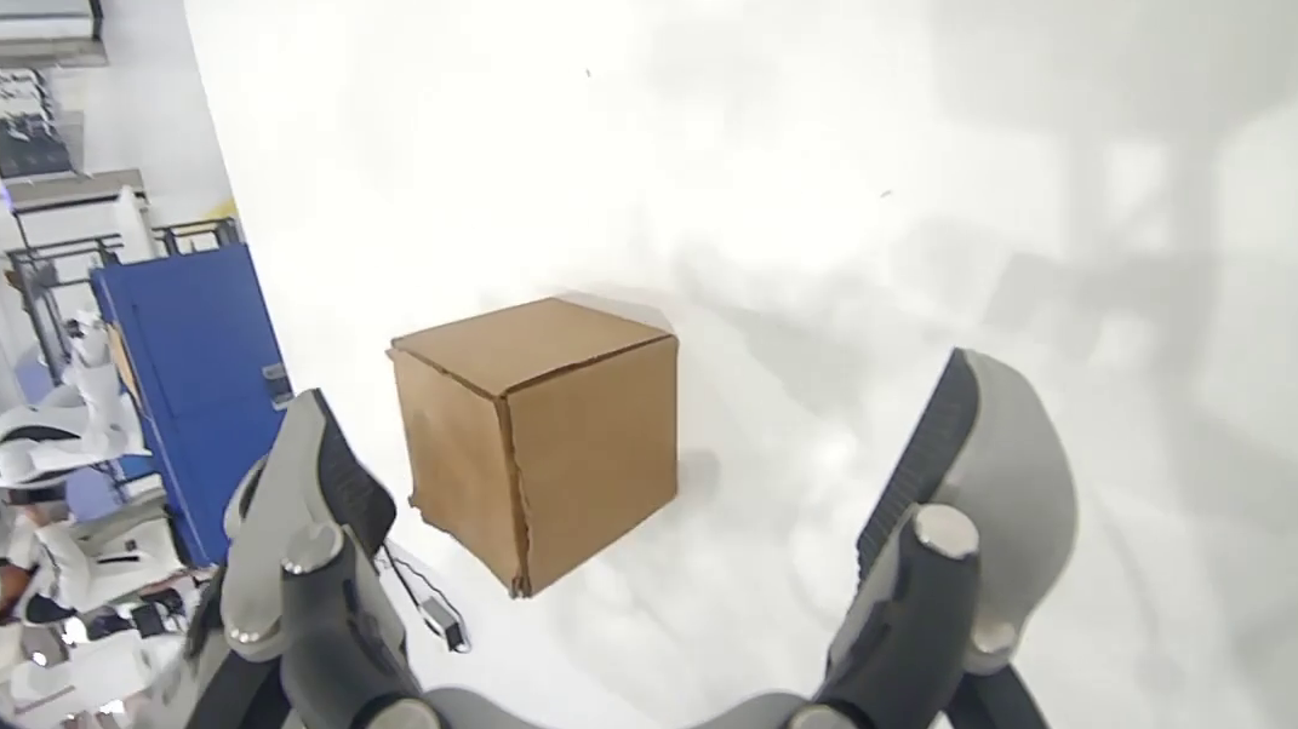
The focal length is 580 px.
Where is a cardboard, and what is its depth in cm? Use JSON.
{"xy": [542, 424], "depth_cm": 19.0}
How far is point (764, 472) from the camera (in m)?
0.218
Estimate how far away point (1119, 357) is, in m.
0.134
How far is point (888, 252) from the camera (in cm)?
16.5
